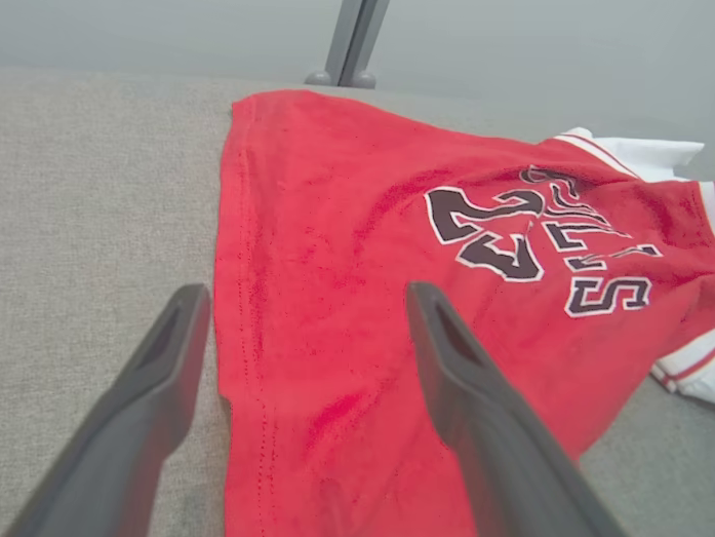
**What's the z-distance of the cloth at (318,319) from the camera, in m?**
It's 0.235 m away.

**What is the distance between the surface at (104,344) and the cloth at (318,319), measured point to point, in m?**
About 0.093 m apart.

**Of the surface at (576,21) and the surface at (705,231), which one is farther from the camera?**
The surface at (576,21) is further away.

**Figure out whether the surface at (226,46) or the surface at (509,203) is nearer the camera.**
the surface at (509,203)

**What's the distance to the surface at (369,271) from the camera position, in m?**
Maybe 0.265 m.

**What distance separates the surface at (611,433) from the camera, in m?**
It's 0.252 m away.

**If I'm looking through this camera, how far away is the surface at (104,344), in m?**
That's 0.200 m.

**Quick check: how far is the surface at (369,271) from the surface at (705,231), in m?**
About 0.239 m, straight-line.

